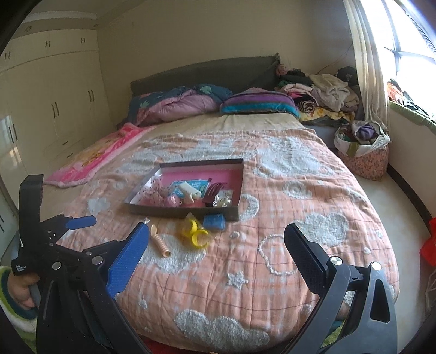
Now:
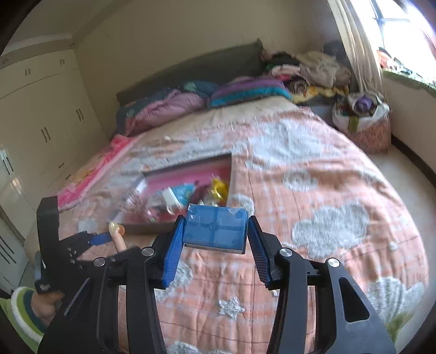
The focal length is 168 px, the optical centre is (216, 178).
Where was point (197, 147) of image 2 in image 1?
[209, 149]
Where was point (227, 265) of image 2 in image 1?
[235, 246]
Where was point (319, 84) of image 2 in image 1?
[327, 107]
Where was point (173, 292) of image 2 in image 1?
[188, 266]
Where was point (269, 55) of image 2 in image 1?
[284, 71]
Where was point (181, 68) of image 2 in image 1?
[198, 69]
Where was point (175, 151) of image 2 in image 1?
[188, 149]
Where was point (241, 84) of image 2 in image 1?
[255, 95]
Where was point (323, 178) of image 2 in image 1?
[316, 191]
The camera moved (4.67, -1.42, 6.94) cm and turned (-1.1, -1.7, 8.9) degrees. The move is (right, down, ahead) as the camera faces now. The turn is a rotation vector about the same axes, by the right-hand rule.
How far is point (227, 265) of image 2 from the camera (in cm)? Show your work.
Same point in image 1: (235, 246)
Lens distortion: too large to triangulate
Depth ≈ 22.4 cm
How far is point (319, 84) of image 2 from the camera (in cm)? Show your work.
Same point in image 1: (327, 107)
Lens distortion: too large to triangulate
Depth ≈ 117.9 cm
